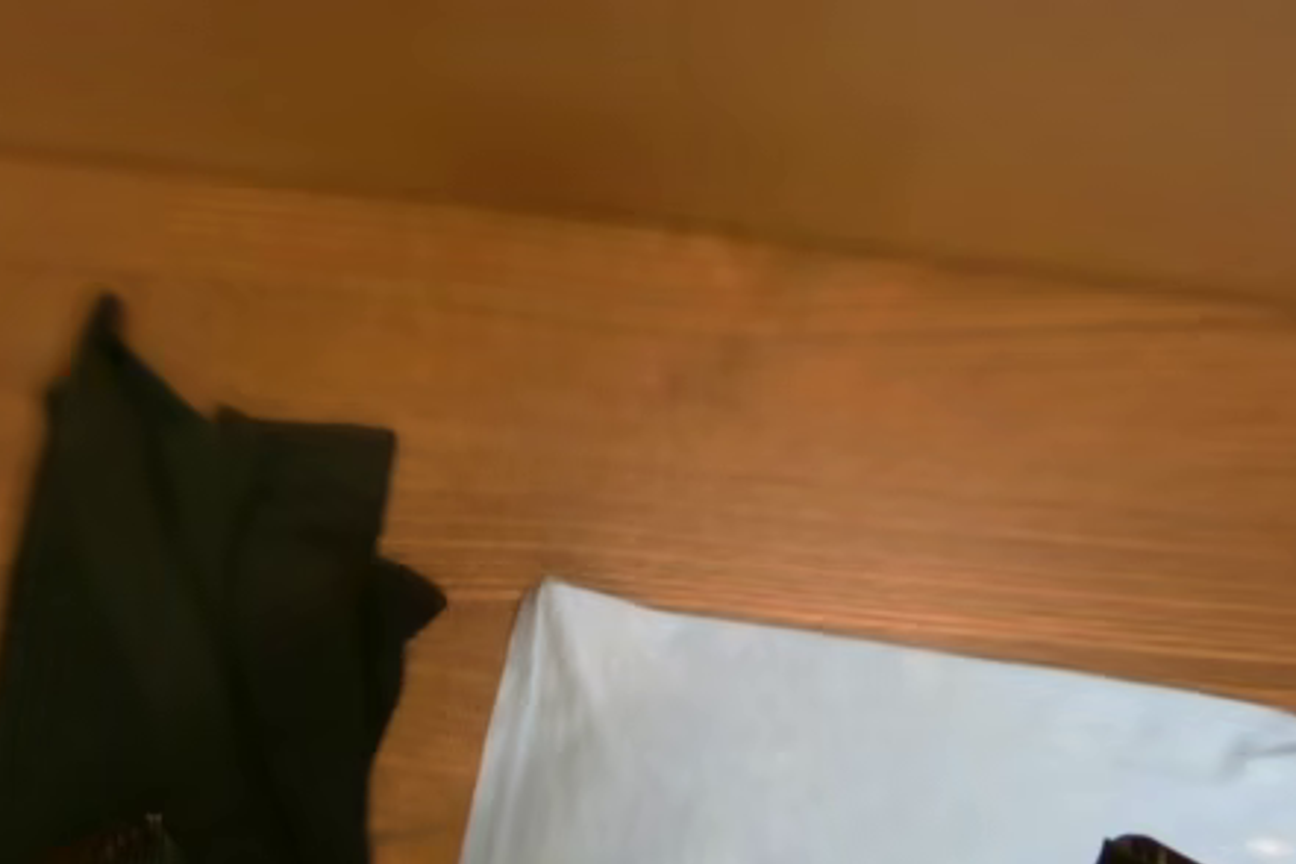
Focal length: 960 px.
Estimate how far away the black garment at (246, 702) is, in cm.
34.9
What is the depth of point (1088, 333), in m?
0.415
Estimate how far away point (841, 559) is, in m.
0.380
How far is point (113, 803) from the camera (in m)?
0.330
